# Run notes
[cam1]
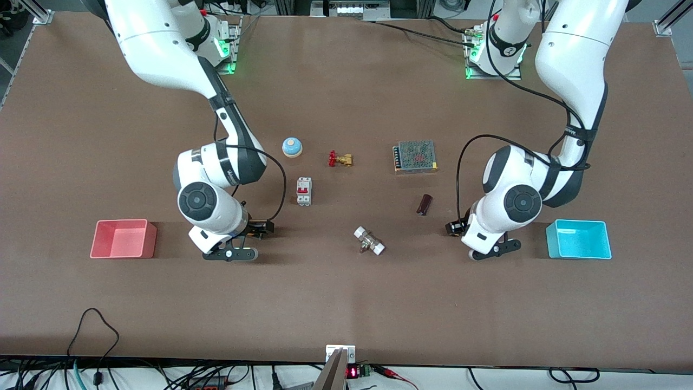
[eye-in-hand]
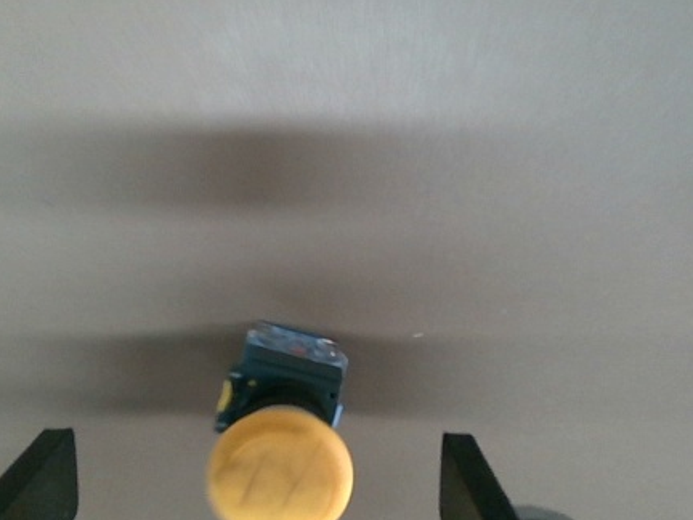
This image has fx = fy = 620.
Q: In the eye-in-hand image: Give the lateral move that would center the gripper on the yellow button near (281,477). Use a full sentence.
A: The lateral move that lines the hand up with the yellow button near (281,477) is 0.5 cm to the right.
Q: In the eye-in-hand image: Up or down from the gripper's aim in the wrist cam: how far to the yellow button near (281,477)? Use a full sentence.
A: According to the wrist camera, the yellow button near (281,477) sits relative to the claw's center line at 0.5 cm down.
